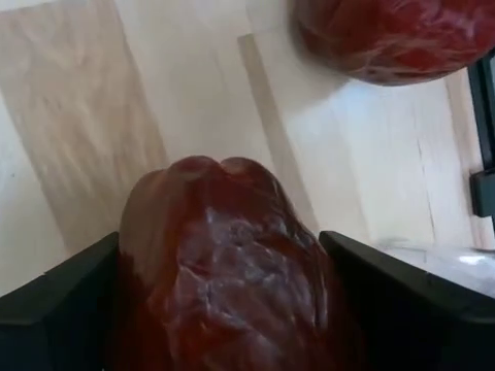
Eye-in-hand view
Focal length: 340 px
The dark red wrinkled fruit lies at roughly 3 inches from the camera.
